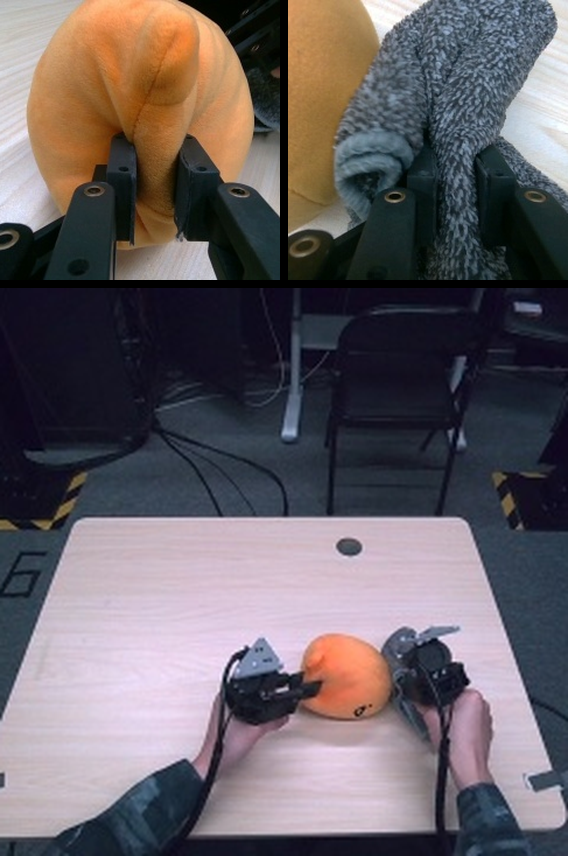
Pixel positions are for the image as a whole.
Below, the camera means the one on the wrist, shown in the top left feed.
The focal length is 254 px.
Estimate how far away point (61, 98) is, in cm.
9.5
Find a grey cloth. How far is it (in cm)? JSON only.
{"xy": [266, 99], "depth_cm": 22.1}
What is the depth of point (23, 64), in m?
0.262
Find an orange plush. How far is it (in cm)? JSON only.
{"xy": [140, 88], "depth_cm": 7.9}
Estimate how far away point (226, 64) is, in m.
0.111
